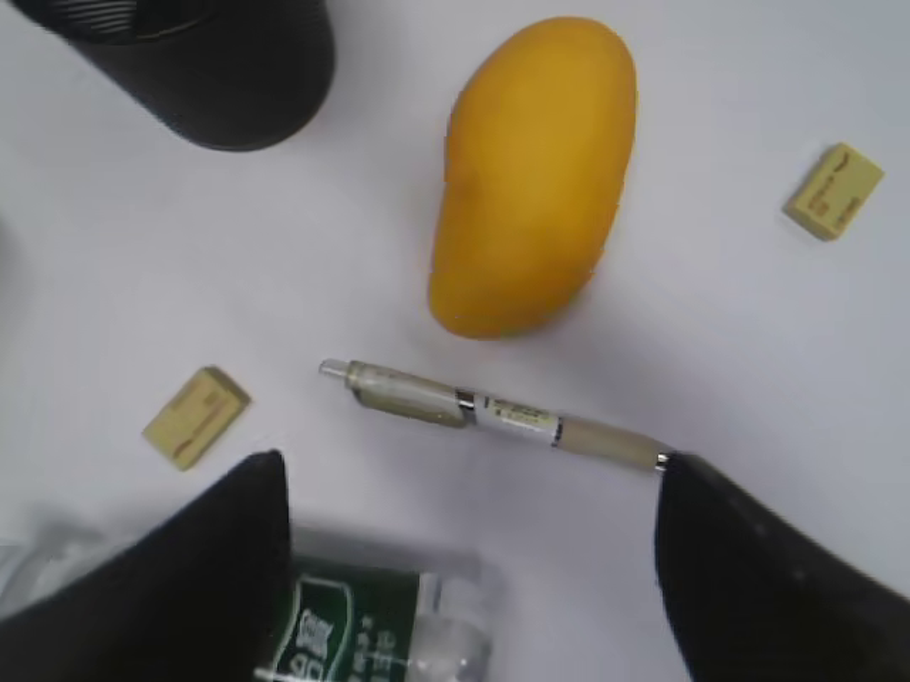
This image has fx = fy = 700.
Operator: Give an estimate of the distance between the beige pen seen at (491, 412) and the eraser seen at (196, 415).
Robot: 10.7 cm.
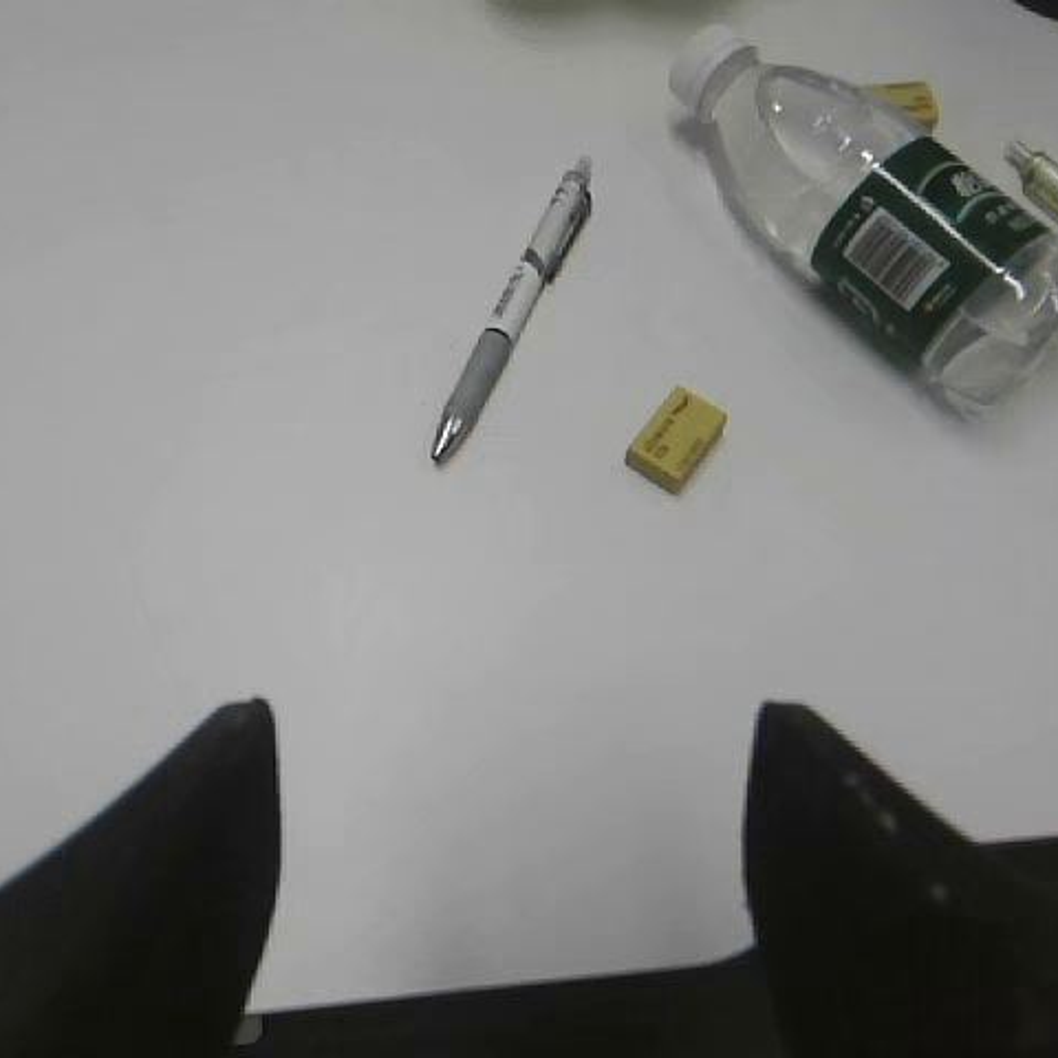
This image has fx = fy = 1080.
Operator: Give an estimate of the distance between the grey-white pen seen at (516, 307) and the yellow eraser seen at (677, 437).
Robot: 7.8 cm.
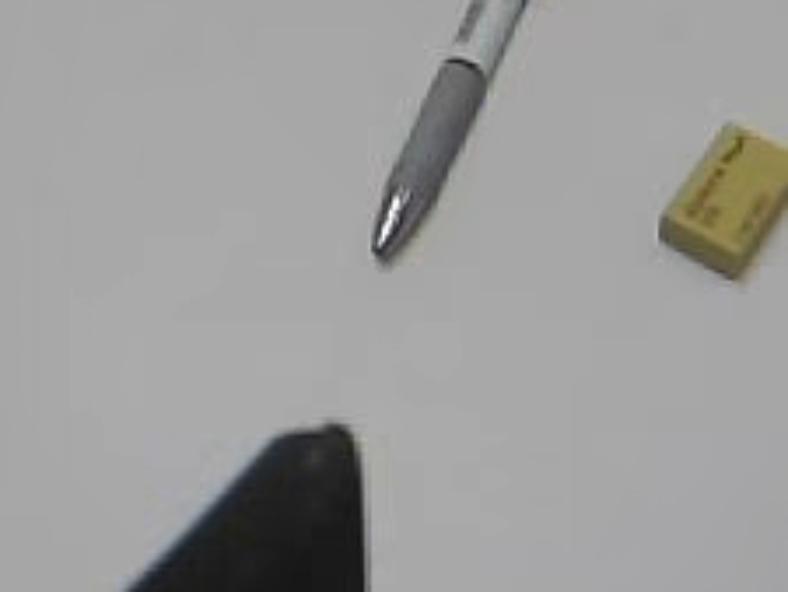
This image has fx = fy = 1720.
Operator: Give an estimate of the distance between the grey-barrelled pen seen at (478, 40) and the eraser seen at (733, 197).
Robot: 7.8 cm.
